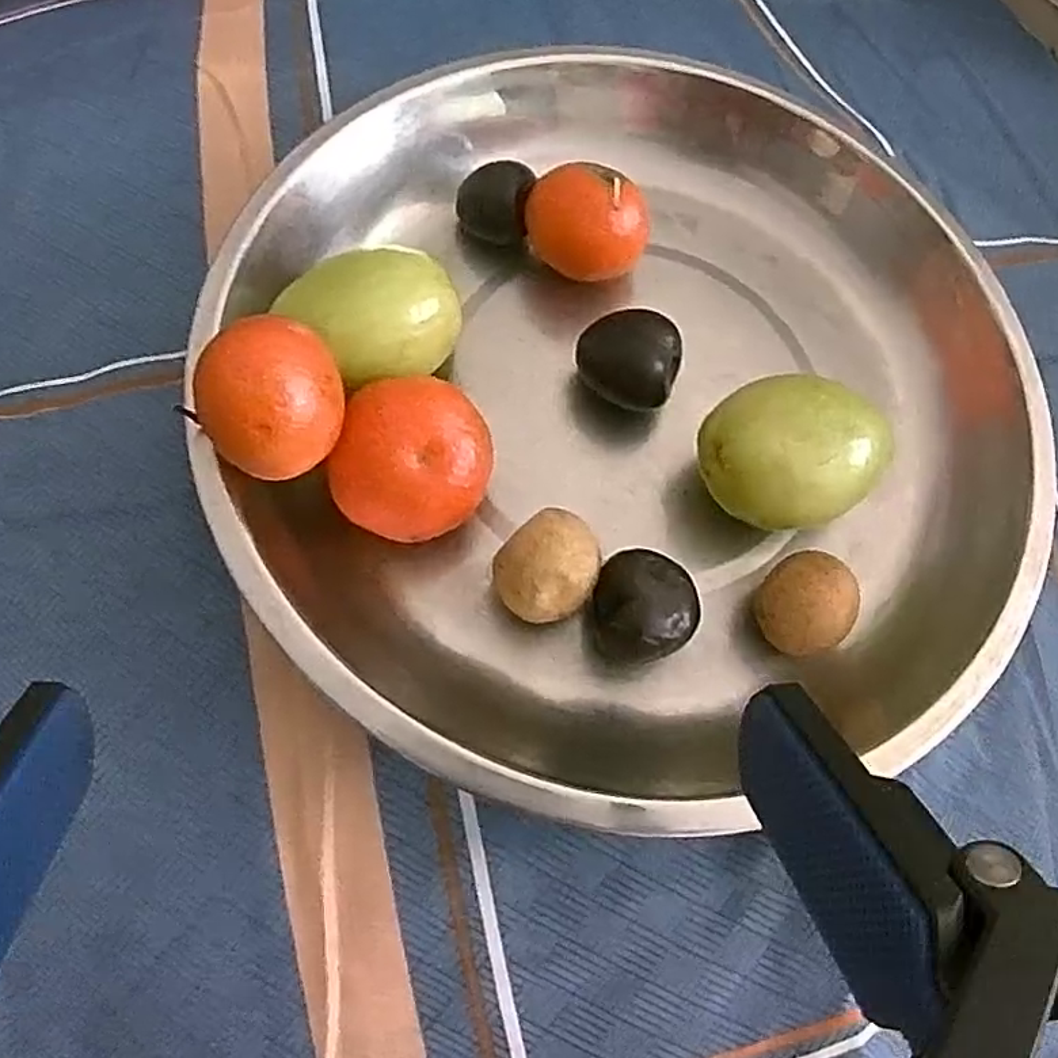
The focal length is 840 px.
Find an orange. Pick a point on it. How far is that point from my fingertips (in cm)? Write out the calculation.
Where the fingertips would meet: pixel (416, 689), depth ≈ 12.9 cm
Orange: pixel (410, 467), depth ≈ 18.7 cm
Forward = object depth − fingertip depth = 18.7 − 12.9 = 5.8 cm
Right of the fingertips ≈ -0.1 cm
Down from the fingertips ≈ -3.5 cm
Distance = √(forward² + right² + down²) = √(5.8² + (-0.1)² + (-3.5)²) = 6.8 cm
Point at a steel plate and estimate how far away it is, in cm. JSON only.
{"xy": [794, 252], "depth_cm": 24.4}
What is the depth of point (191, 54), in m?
0.290
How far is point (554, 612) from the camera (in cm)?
18.7
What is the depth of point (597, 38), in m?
0.292
